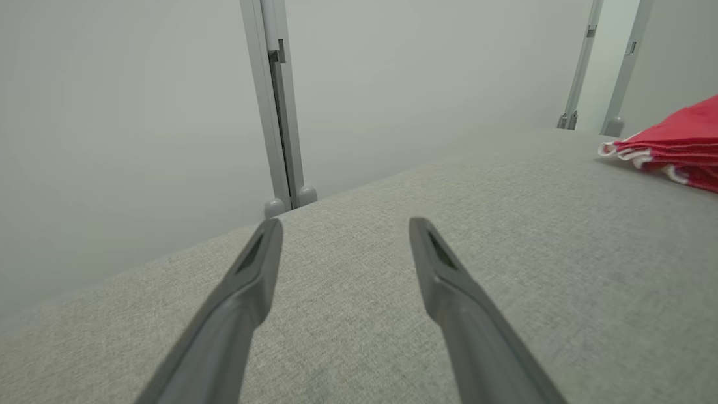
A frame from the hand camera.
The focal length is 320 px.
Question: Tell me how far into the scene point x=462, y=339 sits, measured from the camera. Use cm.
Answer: 6.9cm

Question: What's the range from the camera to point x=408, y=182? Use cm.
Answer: 35.6cm

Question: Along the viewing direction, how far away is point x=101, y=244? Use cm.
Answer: 44.8cm

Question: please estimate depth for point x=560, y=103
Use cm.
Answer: 106.7cm

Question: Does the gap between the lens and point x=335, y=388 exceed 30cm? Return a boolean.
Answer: false

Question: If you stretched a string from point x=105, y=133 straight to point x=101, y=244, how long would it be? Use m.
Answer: 0.163m

